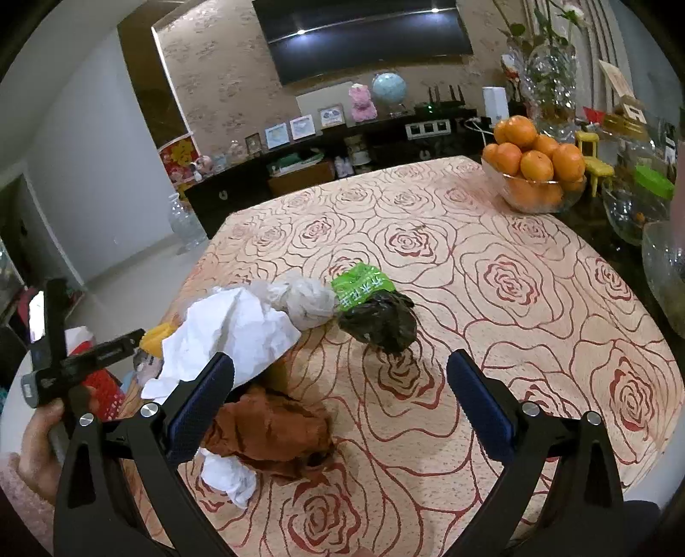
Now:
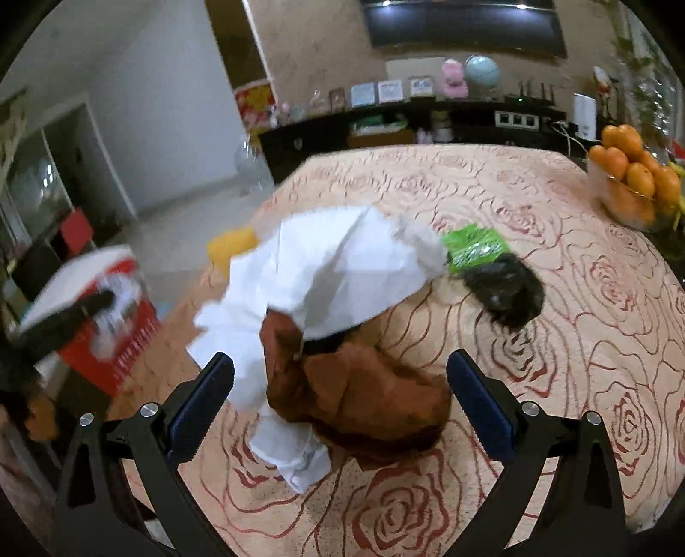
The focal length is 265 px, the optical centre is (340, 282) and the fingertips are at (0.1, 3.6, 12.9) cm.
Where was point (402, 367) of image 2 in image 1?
[291, 405]
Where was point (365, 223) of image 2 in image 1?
[241, 300]
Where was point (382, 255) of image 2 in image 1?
[257, 324]
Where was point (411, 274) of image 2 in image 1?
[284, 333]
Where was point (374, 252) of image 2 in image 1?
[251, 323]
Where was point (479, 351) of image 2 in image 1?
[367, 379]
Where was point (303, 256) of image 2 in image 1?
[201, 336]
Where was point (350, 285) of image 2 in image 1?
[239, 352]
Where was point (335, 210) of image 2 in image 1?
[221, 292]
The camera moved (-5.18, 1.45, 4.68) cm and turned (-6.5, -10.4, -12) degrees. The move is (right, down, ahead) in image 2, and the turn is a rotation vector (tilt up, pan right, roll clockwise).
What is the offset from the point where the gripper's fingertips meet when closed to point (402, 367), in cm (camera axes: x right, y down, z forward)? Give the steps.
Same point in image 1: (291, 405)
Lens distortion: too large to triangulate
Depth by eye ≈ 13.5 cm
Right of the camera ≈ 3.4 cm
Down from the camera ≈ 4.6 cm
From the fingertips = (right, down, depth) − fingertips = (3.4, 4.6, 13.5) − (0.1, 3.6, 12.9) = (3.3, 1.0, 0.6) cm
Between the fingers? maybe
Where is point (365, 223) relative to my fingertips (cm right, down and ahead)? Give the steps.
Same point in image 1: (241, 300)
Lens distortion: too large to triangulate
Depth by eye ≈ 14.5 cm
Right of the camera = (x − centre x) × depth / focal length = (365 − 340) × 14.5 / 265 = 1.4 cm
Down from the camera = (y − centre y) × depth / focal length = (223 − 282) × 14.5 / 265 = -3.2 cm
From the fingertips = (right, down, depth) − fingertips = (1.4, -3.2, 14.5) − (0.1, 3.6, 12.9) = (1.3, -6.8, 1.6) cm
Between the fingers? no
